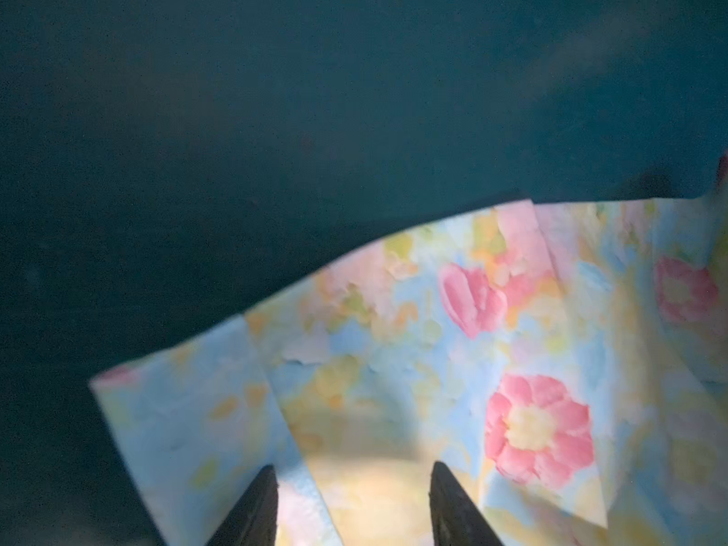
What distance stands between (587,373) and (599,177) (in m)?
0.091

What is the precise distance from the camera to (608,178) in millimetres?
162

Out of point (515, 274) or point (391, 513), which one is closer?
point (391, 513)

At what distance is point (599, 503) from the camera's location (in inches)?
5.10

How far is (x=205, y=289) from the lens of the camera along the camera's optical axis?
81 mm

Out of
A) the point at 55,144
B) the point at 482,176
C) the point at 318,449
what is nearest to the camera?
the point at 55,144

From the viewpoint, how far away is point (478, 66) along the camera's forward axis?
0.392ft

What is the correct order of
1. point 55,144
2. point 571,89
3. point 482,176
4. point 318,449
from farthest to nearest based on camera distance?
point 571,89
point 482,176
point 318,449
point 55,144

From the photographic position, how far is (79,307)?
0.227 ft

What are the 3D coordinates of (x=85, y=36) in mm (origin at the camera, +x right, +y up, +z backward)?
(-62, 49, -68)

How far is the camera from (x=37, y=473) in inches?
2.64

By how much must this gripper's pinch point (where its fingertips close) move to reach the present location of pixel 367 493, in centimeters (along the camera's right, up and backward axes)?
(0.4, -1.7, -0.8)

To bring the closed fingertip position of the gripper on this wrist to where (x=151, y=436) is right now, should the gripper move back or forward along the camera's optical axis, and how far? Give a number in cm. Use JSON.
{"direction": "back", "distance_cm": 2.0}

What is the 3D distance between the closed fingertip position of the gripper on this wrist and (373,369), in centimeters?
2.5

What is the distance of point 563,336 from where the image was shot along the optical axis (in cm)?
13.5

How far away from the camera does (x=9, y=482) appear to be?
6.5 cm

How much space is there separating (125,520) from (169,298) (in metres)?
0.054

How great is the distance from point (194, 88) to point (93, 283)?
0.051 metres

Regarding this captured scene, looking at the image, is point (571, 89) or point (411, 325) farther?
point (571, 89)

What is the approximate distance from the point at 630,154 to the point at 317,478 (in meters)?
0.213

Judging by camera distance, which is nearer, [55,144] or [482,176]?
[55,144]

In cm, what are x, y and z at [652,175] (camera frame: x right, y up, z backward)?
(16.6, 5.2, -18.3)

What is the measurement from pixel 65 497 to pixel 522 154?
0.180 metres

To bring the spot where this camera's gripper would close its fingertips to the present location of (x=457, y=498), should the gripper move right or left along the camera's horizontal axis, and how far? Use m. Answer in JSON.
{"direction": "right", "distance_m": 0.026}

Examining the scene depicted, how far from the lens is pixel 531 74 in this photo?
0.133m

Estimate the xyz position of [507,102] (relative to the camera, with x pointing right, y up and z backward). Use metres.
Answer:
(0.057, 0.064, -0.127)

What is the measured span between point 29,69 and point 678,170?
0.980 feet
